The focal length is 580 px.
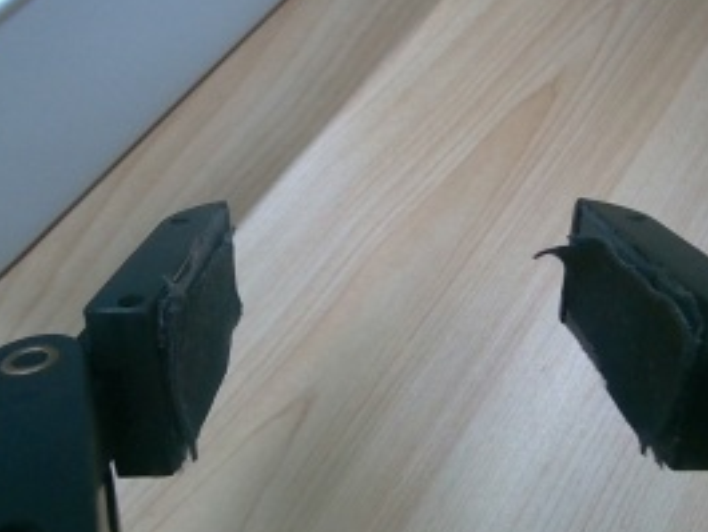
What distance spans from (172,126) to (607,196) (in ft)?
0.492

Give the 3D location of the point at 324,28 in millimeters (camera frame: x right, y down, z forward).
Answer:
(-11, -88, 213)

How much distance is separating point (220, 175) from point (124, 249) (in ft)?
0.125

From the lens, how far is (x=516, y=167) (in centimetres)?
19.9

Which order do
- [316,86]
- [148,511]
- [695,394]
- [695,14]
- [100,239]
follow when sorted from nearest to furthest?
[695,394]
[148,511]
[100,239]
[316,86]
[695,14]

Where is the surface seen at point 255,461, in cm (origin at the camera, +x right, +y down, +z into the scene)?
(-2.7, 5.4, 16.2)

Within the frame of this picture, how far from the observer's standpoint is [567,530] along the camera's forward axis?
161 millimetres

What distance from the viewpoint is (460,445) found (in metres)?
0.167

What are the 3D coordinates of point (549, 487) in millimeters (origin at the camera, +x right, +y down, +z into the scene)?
(55, 63, 165)

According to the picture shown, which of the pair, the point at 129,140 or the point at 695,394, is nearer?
the point at 695,394

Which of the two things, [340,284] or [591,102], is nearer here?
[340,284]

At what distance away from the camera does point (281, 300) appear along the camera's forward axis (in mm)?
177

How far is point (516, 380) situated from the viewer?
174mm

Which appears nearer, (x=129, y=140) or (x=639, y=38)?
(x=129, y=140)

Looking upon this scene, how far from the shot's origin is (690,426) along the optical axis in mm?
77

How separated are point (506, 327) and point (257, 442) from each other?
8.2cm

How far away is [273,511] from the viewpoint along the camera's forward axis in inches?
6.23

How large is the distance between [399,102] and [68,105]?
10.7cm

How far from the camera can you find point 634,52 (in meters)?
0.219

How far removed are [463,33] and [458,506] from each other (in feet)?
0.540

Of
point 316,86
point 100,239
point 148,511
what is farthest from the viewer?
point 316,86

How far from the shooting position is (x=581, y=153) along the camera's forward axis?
20.2cm

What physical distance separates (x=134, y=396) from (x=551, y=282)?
14.4cm
